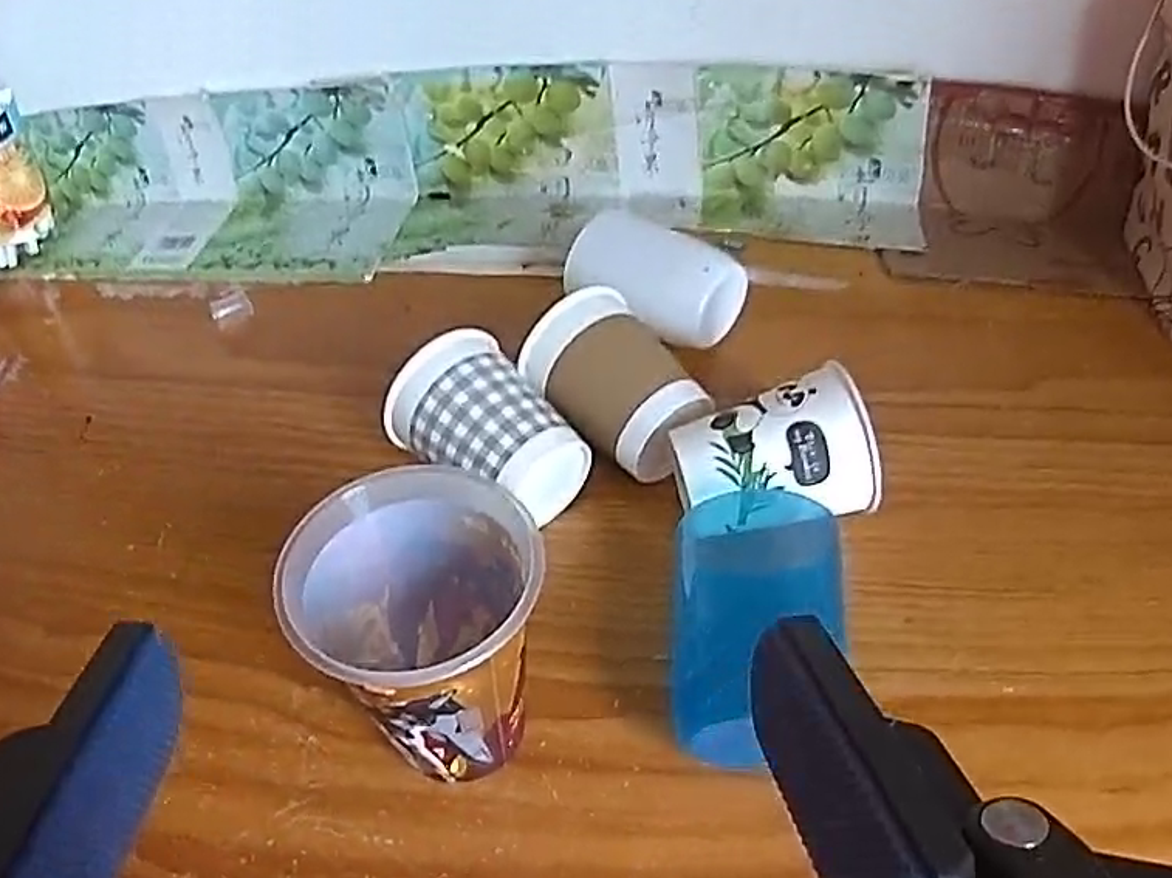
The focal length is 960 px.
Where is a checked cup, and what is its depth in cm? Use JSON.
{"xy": [488, 412], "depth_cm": 44.1}
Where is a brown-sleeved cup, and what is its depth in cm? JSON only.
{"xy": [610, 378], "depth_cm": 45.3}
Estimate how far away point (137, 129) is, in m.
0.737
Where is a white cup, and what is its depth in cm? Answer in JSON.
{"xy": [655, 277], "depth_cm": 51.5}
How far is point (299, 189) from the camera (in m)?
0.739
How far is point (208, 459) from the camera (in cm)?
53.5
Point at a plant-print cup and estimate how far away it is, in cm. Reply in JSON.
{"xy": [782, 462], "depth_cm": 39.8}
